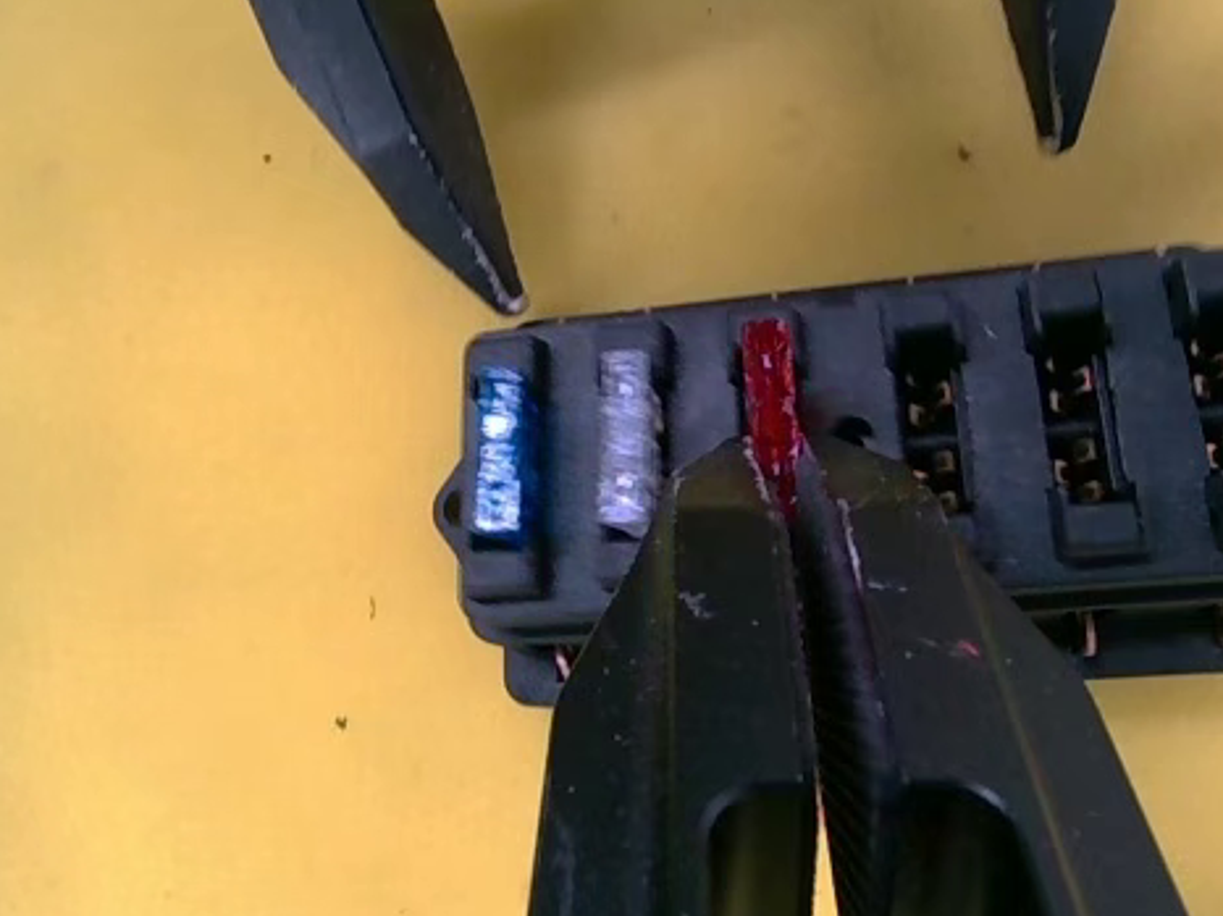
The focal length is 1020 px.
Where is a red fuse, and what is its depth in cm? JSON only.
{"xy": [770, 360], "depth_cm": 10.9}
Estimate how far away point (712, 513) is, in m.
0.079
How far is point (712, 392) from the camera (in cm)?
11.9
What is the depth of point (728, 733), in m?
0.061
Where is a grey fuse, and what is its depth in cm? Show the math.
Position in the image: (628, 410)
Endpoints: (629, 350), (629, 534)
Apparent span = 534 - 350 = 184 px
Actual span ~ 2.1 cm
Distance = focal length * actual span / apparent span = 1020 * 2.1 / 184 = 11.6 cm
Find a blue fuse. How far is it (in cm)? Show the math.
Position in the image: (507, 478)
Endpoints: (501, 541), (507, 368)
Apparent span = sqrt((507 - 501)**2 + (541 - 368)**2) = 173 px
Actual span ~ 2.0 cm
Distance = focal length * actual span / apparent span = 1020 * 2.0 / 173 = 11.8 cm
